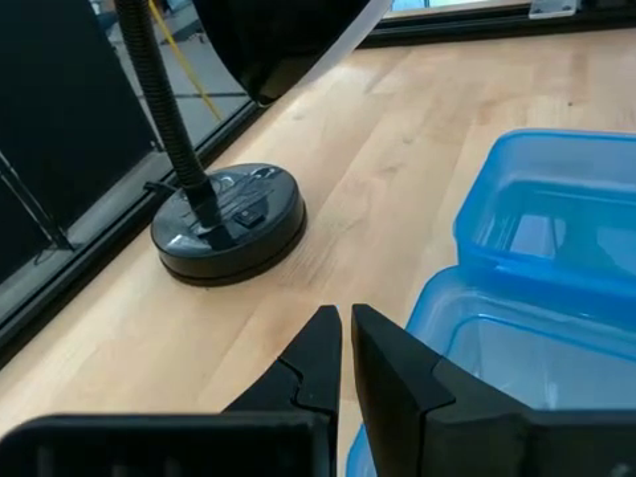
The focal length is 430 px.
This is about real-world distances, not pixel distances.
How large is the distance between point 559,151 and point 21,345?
43.0 cm

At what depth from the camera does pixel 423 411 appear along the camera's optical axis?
0.061m

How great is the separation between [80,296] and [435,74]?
1.506ft

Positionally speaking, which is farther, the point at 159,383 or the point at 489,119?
the point at 489,119

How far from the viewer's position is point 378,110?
1.601ft

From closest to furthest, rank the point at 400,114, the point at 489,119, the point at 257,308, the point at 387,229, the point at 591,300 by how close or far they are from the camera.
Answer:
1. the point at 591,300
2. the point at 257,308
3. the point at 387,229
4. the point at 489,119
5. the point at 400,114

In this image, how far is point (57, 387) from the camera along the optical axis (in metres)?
0.277

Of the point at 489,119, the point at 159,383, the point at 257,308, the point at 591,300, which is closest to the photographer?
the point at 591,300

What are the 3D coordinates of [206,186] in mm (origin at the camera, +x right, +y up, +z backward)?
(-95, 44, -359)

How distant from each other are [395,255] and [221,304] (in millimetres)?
129

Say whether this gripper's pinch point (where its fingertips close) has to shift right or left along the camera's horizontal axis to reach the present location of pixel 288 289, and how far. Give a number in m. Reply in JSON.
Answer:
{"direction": "left", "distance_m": 0.027}

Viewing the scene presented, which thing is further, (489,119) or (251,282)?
(489,119)

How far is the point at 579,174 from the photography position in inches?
12.82

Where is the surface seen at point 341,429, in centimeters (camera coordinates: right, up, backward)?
(1.2, -9.8, -21.9)

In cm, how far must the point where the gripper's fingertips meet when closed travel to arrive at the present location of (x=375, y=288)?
18.2

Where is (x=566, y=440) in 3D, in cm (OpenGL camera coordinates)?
(2.1, -1.7, -3.6)

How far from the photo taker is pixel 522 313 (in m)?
0.242

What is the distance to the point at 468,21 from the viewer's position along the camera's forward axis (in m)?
0.595

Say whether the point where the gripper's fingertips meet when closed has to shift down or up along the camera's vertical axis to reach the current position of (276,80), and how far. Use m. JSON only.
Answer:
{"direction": "up", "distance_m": 0.091}

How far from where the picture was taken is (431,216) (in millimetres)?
331

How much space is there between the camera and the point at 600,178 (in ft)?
1.048

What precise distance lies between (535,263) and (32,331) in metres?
0.354

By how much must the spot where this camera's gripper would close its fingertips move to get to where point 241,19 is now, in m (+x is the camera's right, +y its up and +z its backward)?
(-0.038, 0.113, -0.071)

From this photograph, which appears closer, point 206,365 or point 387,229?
point 206,365

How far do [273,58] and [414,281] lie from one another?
16.8 cm

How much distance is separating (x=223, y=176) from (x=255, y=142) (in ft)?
0.403

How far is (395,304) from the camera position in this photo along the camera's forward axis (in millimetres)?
274
